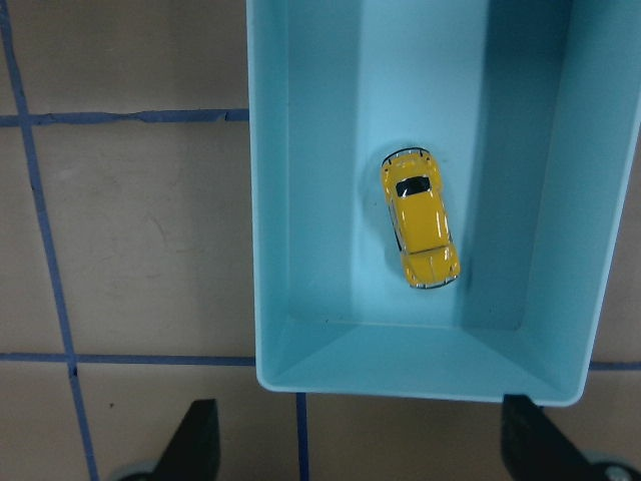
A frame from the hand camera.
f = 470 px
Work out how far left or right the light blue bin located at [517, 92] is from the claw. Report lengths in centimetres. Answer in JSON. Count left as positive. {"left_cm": -14.4}
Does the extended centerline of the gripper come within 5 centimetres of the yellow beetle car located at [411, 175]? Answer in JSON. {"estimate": false}
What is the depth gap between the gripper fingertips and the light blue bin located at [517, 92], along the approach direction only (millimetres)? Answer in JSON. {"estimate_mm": 232}
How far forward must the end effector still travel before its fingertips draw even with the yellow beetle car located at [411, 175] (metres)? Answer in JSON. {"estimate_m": 0.218}
